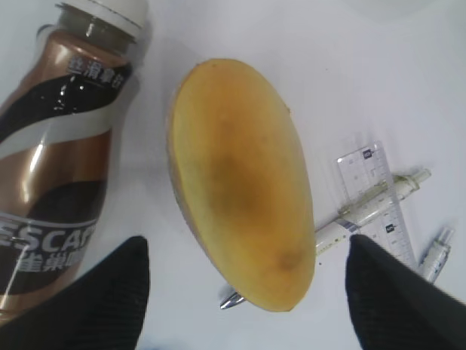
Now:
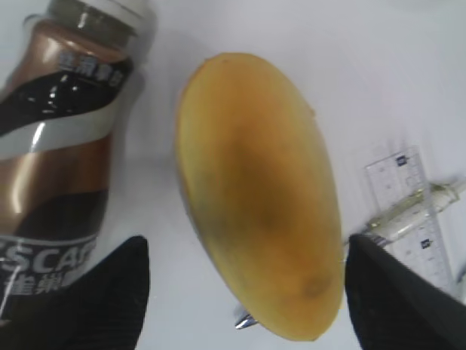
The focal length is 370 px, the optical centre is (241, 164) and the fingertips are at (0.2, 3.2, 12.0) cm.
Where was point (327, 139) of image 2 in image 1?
[302, 134]
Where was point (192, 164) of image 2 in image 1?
[184, 155]
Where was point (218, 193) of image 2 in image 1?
[206, 179]
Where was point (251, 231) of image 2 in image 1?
[234, 212]
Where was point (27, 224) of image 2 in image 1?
[37, 208]
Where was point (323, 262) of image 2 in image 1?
[296, 239]
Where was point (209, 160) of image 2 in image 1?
[198, 151]
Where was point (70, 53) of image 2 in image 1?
[80, 59]
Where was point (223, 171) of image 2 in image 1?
[211, 160]
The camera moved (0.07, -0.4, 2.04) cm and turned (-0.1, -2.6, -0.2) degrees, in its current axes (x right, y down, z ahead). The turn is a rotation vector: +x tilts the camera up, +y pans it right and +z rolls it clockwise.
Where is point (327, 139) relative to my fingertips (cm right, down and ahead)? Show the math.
Same point in image 1: (302, 134)
Lens distortion: small
Without the rotation = (302, 134) rotated by (0.1, 2.6, 0.2) degrees = (320, 133)
Disparity in x = 320 - 327 = -7 px, too small to triangulate
Depth: about 18.6 cm
Right of the camera = (x - centre x) * depth / focal length = (327 - 241) * 18.6 / 370 = 4.3 cm
Down from the camera = (y - centre y) * depth / focal length = (139 - 164) * 18.6 / 370 = -1.3 cm
From the fingertips = (right, down, depth) - fingertips = (4.3, -1.3, 18.6) - (0.2, 3.2, 12.0) = (4.1, -4.5, 6.6) cm
Would the fingertips close on that exact spot? no
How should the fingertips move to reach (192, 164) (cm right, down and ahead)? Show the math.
Same point in image 1: (184, 155)
Lens distortion: small
Without the rotation = (184, 155) rotated by (0.1, 2.6, 0.2) degrees = (201, 154)
Disparity in y = 154 - 164 = -10 px
Pixels from centre = 154 - 164 = -10 px
Depth = (focal length * move down - pixels from centre * move ahead) / disparity = (370 * (-0.4) - (-10) * 2.04) / (-10) = (-148 - (-20.4)) / (-10) = -127.6 / (-10) = 12.8 cm
Right of the camera = (x - centre x) * depth / focal length = (192 - 241) * 12.8 / 370 = -1.7 cm
Down from the camera = (y - centre y) * depth / focal length = (164 - 164) * 12.8 / 370 = 0.0 cm
From the fingertips = (right, down, depth) - fingertips = (-1.7, 0.0, 12.8) - (0.2, 3.2, 12.0) = (-1.9, -3.2, 0.8) cm
Would the fingertips close on that exact spot? no
